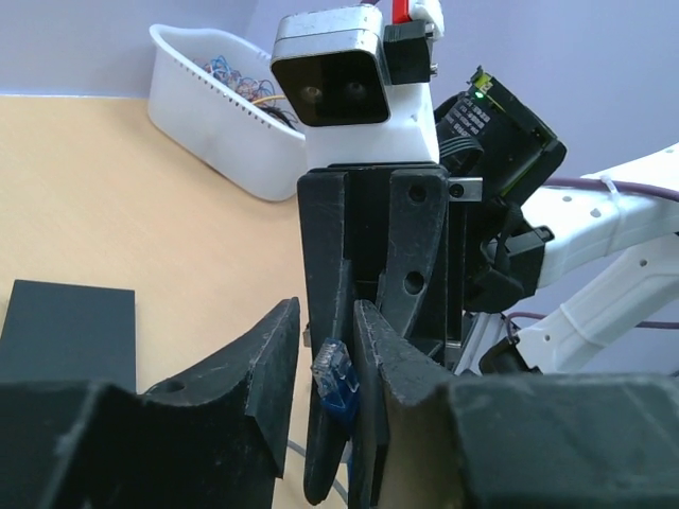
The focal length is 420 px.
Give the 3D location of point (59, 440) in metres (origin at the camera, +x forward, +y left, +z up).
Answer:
(0.031, 0.021, -0.014)

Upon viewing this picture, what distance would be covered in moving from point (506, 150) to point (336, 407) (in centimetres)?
16.1

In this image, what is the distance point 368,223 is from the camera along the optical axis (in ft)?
0.577

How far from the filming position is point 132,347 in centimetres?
37.4

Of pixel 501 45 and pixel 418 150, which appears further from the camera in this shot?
pixel 501 45

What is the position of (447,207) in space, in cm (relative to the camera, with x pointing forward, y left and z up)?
(15.8, -4.0, 2.0)

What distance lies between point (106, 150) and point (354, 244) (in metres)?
0.566

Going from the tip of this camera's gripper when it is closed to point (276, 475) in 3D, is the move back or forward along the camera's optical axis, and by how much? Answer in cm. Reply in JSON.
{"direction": "back", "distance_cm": 4.6}

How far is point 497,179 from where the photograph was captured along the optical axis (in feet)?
0.743

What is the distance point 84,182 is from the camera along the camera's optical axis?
1.730 ft

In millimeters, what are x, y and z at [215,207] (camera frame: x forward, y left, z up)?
(631, 193, 81)

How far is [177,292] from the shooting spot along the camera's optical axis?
47.8 cm

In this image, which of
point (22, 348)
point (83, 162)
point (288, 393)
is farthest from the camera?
point (83, 162)

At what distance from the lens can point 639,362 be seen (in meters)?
0.720

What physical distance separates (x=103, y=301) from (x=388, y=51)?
36.1cm

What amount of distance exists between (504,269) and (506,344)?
0.834 feet

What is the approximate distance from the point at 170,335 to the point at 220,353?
0.375 meters

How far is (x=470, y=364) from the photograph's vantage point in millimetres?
547

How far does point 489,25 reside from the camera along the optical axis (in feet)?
2.202

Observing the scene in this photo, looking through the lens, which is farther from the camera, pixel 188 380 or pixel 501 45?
pixel 501 45

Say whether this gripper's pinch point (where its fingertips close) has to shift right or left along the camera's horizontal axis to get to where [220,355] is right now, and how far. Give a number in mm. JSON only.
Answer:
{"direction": "left", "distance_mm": 21}

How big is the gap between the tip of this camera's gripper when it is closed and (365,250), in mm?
39

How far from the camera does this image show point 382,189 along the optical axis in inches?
6.70

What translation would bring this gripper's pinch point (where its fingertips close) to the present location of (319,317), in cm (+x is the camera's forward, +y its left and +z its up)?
(0.9, 0.3, -0.5)

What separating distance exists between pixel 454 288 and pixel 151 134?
0.658 m

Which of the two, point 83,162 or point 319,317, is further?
point 83,162

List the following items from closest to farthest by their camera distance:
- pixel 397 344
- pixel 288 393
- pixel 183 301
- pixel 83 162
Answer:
pixel 397 344 → pixel 288 393 → pixel 183 301 → pixel 83 162
